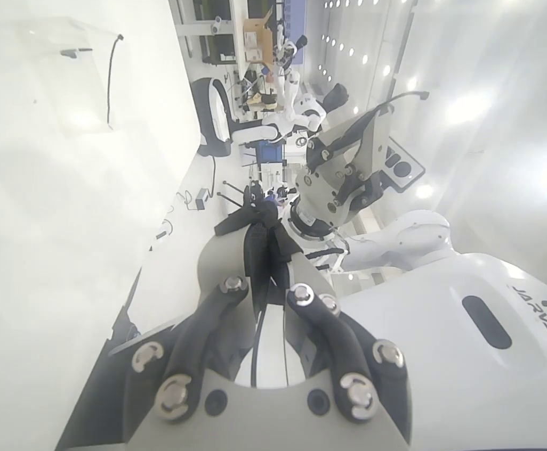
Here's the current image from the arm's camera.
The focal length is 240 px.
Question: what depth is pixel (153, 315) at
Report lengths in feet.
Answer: 5.0 ft

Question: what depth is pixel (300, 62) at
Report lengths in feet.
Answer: 18.9 ft

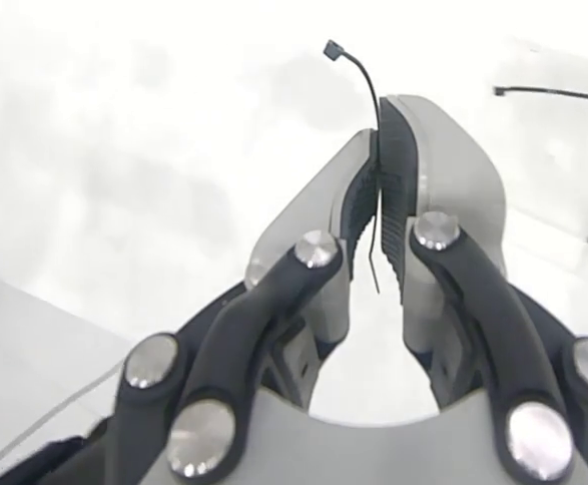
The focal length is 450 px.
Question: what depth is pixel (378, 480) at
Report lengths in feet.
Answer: 0.2 ft

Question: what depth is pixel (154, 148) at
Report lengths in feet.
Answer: 1.3 ft

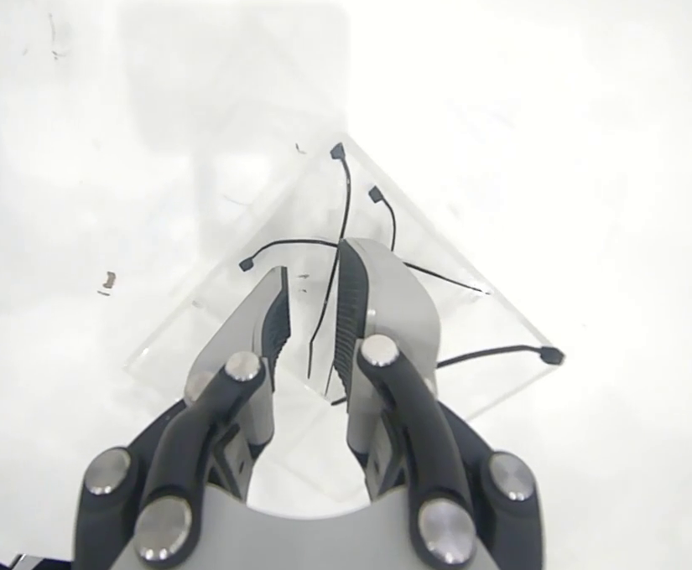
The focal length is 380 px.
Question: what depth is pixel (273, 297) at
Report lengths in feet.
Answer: 0.3 ft

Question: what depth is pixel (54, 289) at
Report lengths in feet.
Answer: 0.4 ft

